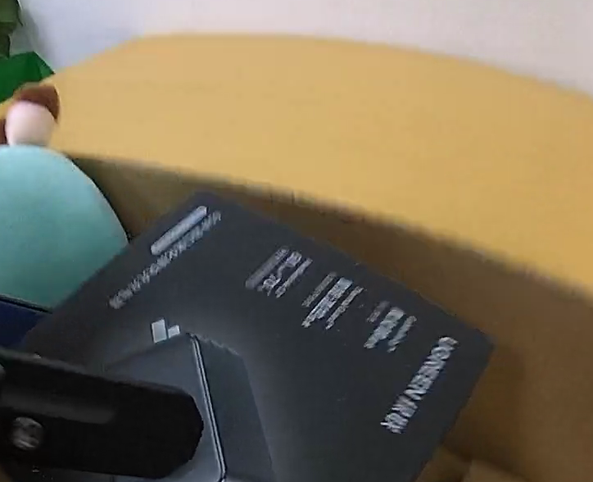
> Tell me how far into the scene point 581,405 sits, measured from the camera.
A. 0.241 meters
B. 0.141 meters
B.
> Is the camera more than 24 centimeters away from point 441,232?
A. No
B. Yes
A.
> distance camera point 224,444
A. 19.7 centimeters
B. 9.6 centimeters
B.
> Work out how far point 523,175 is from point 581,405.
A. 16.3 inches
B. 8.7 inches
B.
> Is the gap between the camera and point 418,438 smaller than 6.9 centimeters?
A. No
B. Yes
A.
